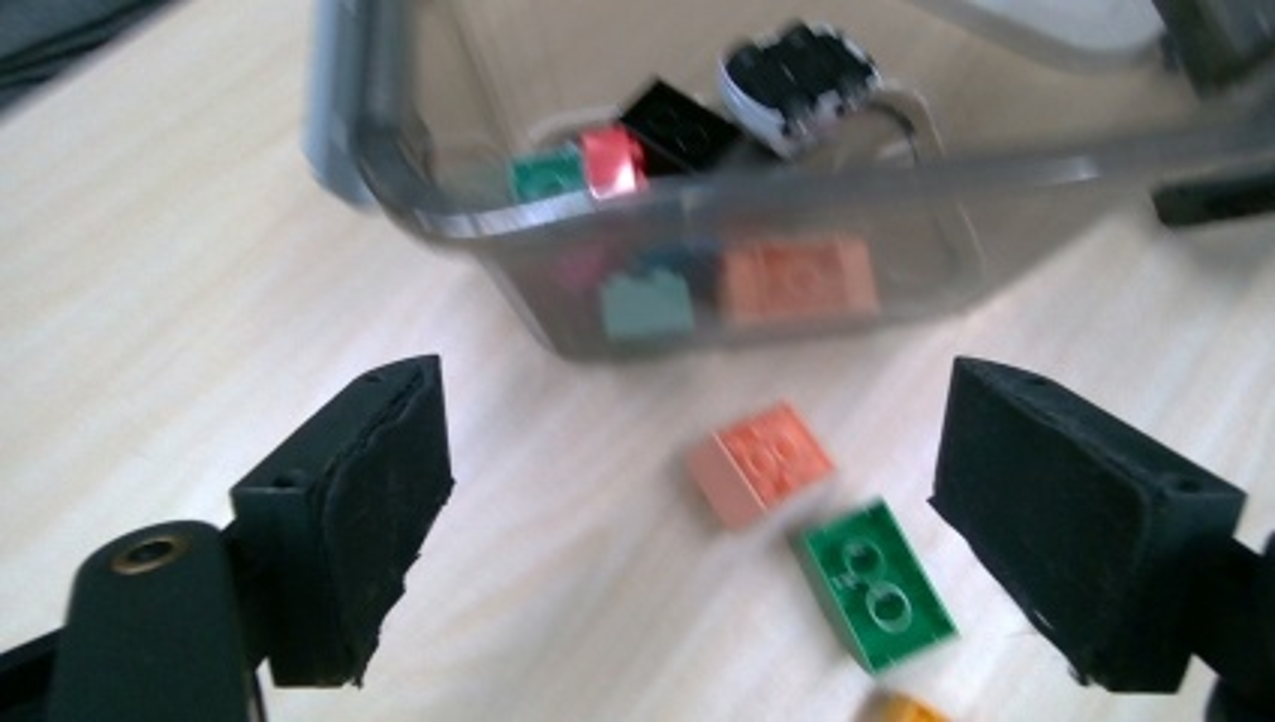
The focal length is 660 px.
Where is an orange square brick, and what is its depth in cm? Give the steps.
Position in the image: (759, 458)
Endpoints: (734, 425), (782, 501)
Span in pixels = sqrt((782 - 734)^2 + (501 - 425)^2) = 90 px
Real span ≈ 3.1 cm
Depth = focal length * real span / span in pixels = 660 * 3.1 / 90 = 22.7 cm
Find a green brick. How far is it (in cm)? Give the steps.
Position in the image: (879, 600)
Endpoints: (828, 612), (914, 563)
Span in pixels = sqrt((914 - 828)^2 + (612 - 563)^2) = 99 px
Real span ≈ 3.4 cm
Depth = focal length * real span / span in pixels = 660 * 3.4 / 99 = 22.7 cm
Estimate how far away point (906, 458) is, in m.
0.251
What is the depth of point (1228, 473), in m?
0.246
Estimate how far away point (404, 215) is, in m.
0.145
